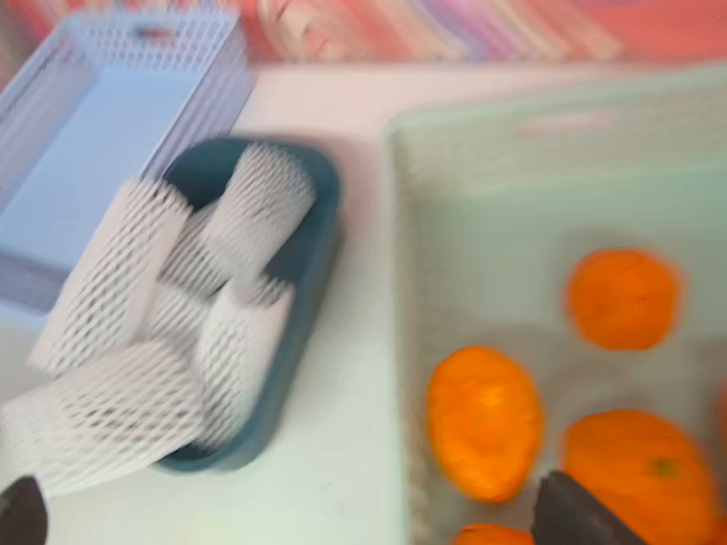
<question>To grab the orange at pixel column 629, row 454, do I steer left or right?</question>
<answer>The answer is right.</answer>
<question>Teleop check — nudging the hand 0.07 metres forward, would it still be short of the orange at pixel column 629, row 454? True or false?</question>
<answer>true</answer>
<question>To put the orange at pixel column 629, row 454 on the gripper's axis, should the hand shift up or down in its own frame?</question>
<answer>It's down in the gripper's frame.</answer>
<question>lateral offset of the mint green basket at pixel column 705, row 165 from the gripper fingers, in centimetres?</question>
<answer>I'd say 30.1 centimetres to the right.</answer>
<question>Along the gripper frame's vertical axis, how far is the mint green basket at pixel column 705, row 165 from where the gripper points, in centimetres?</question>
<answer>You'd move 5.0 centimetres down.</answer>
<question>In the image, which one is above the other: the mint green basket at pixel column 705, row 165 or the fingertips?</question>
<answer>In the image, the mint green basket at pixel column 705, row 165 is above the fingertips.</answer>
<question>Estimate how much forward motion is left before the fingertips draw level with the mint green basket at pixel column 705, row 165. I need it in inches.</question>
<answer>Estimated 11.4 inches.</answer>
